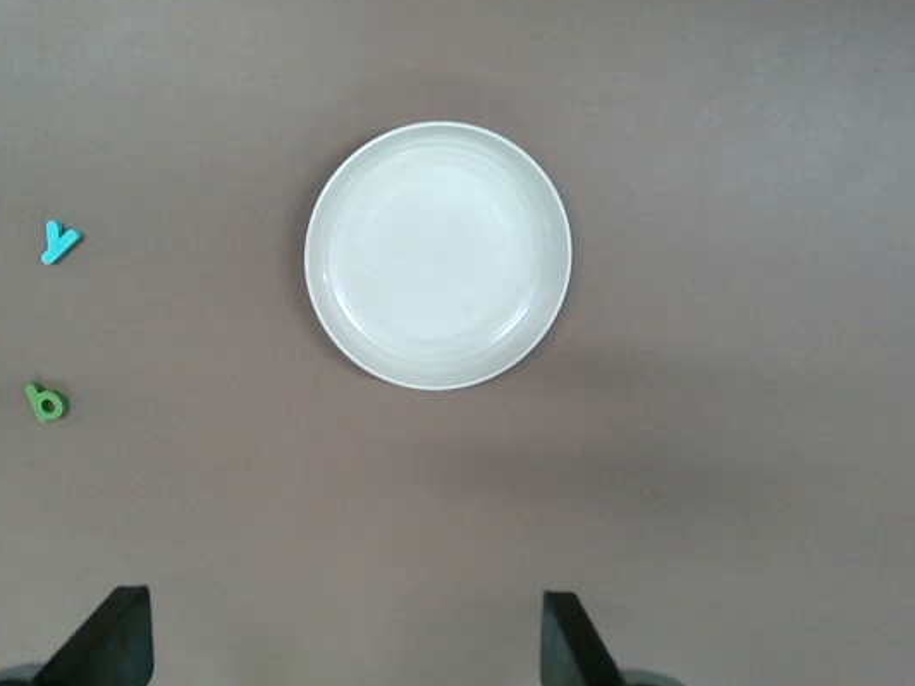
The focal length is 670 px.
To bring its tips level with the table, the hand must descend 0.375 metres.
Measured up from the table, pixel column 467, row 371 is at 0.016 metres.
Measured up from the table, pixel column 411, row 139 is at 0.016 metres.
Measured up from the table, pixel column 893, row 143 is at 0.000 metres.
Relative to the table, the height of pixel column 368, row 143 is 0.026 metres.
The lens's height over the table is 0.516 metres.
